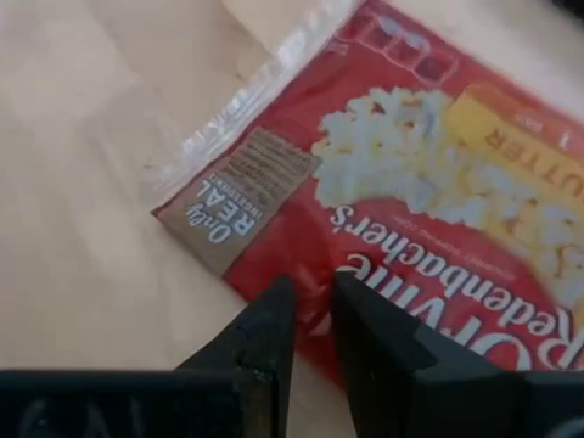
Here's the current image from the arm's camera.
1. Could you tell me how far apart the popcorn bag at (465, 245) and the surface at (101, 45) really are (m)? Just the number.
0.135
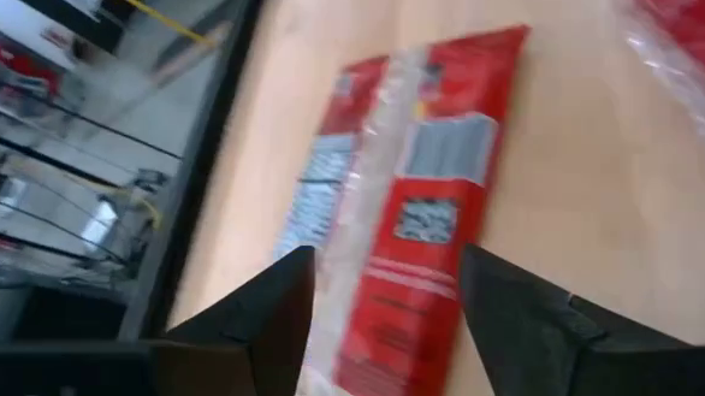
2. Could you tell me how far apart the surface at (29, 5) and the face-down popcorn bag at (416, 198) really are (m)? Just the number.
6.013
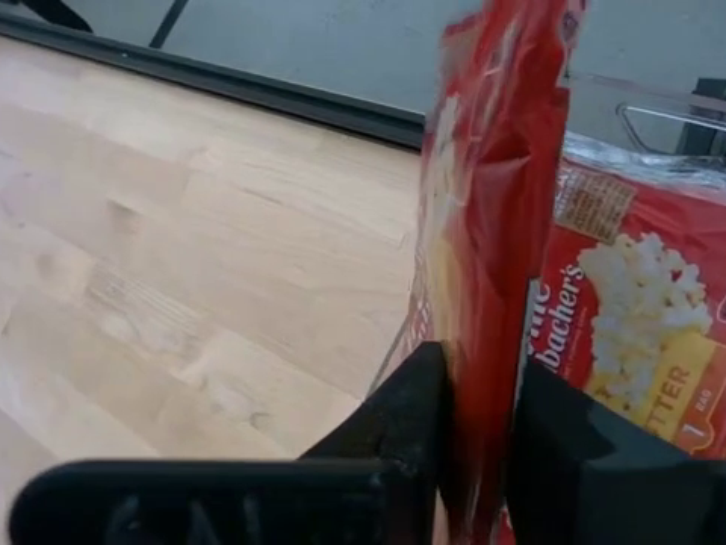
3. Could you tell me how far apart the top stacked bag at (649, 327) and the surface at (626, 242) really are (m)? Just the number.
0.027
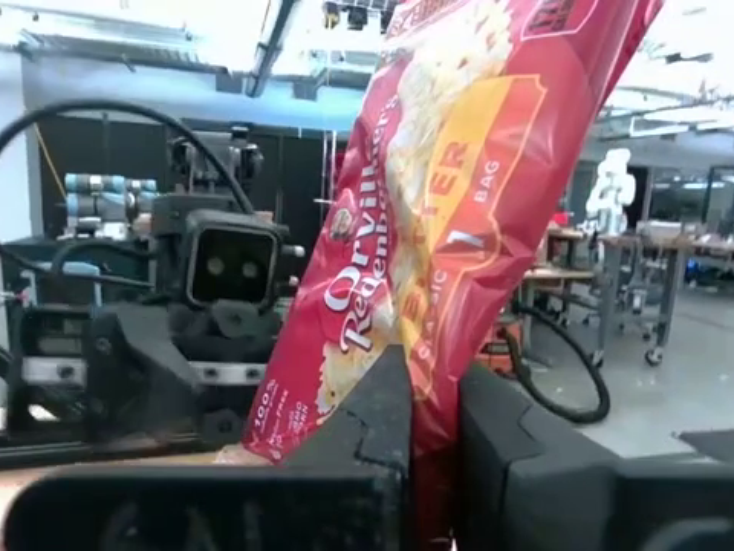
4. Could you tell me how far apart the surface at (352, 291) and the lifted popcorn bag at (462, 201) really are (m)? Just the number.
0.041
